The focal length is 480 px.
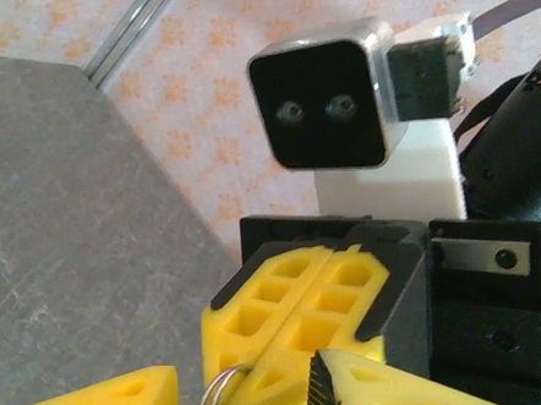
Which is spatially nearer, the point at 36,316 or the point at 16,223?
the point at 36,316

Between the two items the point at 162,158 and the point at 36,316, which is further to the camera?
the point at 162,158

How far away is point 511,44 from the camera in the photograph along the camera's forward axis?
0.623m

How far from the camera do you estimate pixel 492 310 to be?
14.4 centimetres

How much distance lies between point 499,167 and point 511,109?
2.6 cm

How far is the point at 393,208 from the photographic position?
17.2 cm

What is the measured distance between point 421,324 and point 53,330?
0.410 meters

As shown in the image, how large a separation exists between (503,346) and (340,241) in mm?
56

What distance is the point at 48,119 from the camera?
2.131 ft

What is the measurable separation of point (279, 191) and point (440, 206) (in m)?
0.603

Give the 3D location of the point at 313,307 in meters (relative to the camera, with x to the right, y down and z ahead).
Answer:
(0.011, 0.026, 0.121)

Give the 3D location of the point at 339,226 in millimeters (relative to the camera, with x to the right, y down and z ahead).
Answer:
(23, 8, 161)

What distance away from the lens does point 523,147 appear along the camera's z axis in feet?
0.654

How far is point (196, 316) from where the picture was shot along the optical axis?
612mm

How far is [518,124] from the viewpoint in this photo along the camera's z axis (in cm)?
20.3

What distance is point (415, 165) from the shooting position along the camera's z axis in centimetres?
16.4

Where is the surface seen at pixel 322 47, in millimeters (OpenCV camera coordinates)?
(15, -45, 139)

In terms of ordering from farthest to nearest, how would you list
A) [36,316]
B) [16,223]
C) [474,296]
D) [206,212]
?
[206,212], [16,223], [36,316], [474,296]

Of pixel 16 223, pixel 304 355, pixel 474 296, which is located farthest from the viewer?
pixel 16 223

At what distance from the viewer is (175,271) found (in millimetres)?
640

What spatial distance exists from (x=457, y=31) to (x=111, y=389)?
0.140 metres

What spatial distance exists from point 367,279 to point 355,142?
0.045 m

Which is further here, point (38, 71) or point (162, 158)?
point (162, 158)
